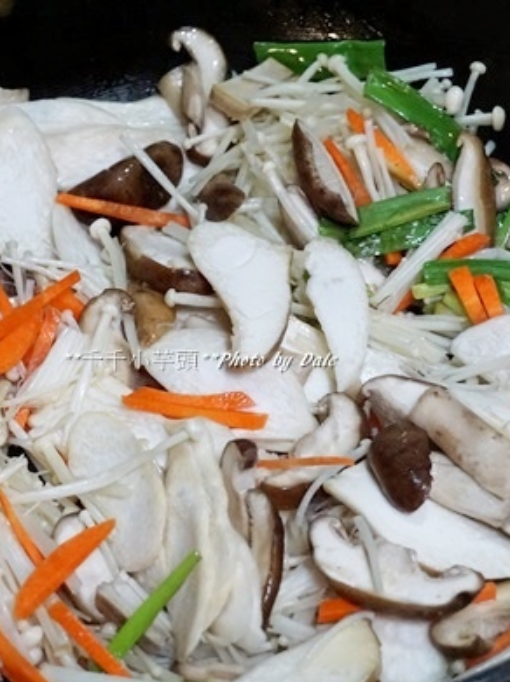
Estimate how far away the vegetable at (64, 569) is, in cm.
56.7
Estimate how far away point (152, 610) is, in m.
0.555
